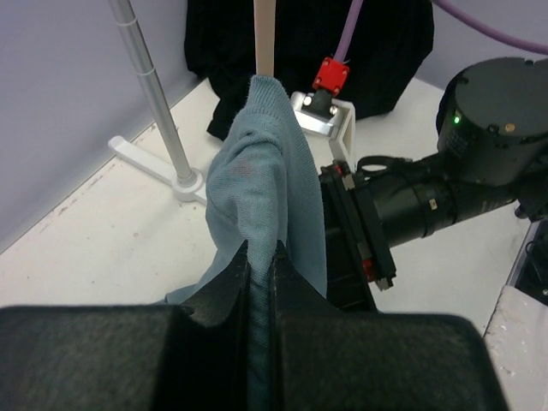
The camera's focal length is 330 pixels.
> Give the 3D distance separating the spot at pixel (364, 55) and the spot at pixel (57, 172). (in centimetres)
59.8 cm.
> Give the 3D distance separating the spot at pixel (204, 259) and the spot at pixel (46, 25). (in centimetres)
41.7 cm.
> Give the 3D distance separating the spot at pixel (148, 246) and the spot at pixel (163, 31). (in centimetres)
41.9 cm.
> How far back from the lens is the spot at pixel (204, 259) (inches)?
21.7 in.
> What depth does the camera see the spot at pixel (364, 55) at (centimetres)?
58.5 cm.
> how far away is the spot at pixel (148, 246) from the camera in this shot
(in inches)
22.2 in.
